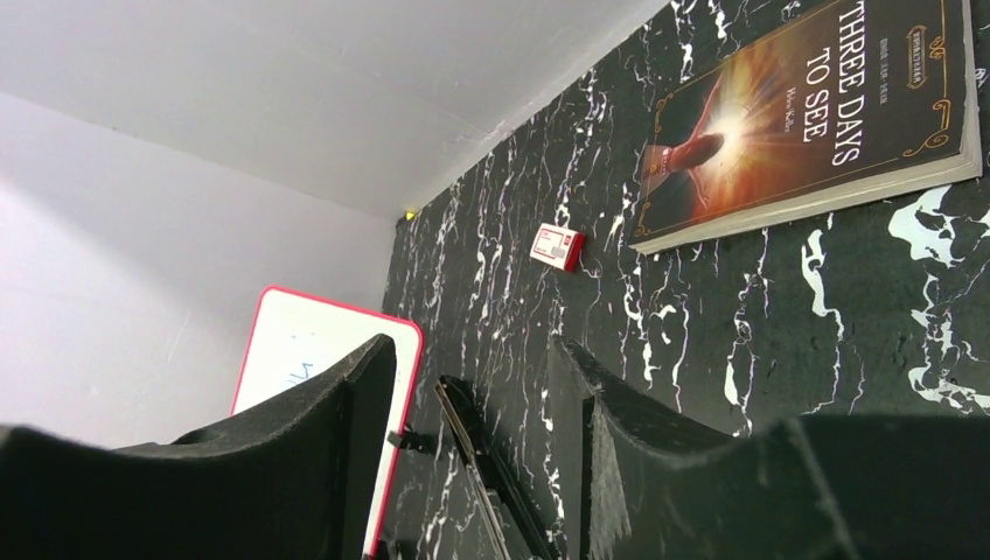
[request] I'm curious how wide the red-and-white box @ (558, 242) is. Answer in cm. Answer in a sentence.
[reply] The red-and-white box @ (558, 242) is approximately 4.0 centimeters in width.
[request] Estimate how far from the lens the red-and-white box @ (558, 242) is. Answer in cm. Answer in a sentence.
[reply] Measured from the camera, the red-and-white box @ (558, 242) is 50.8 centimeters away.
